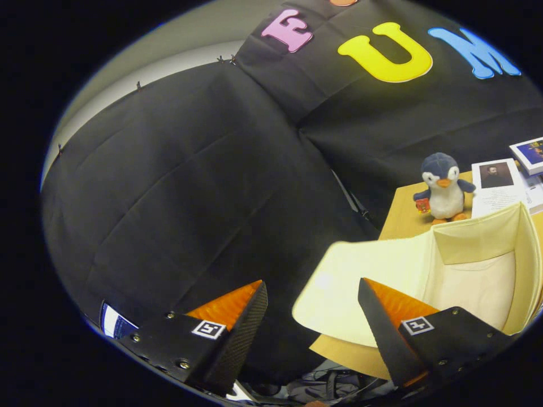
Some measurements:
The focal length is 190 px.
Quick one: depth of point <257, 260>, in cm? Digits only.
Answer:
66.0
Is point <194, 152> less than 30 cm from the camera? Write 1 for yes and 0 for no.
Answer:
0
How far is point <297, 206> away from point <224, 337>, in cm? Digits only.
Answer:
71.3
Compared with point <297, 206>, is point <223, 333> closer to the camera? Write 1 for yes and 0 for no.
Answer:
1
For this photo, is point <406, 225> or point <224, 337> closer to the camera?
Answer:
point <224, 337>
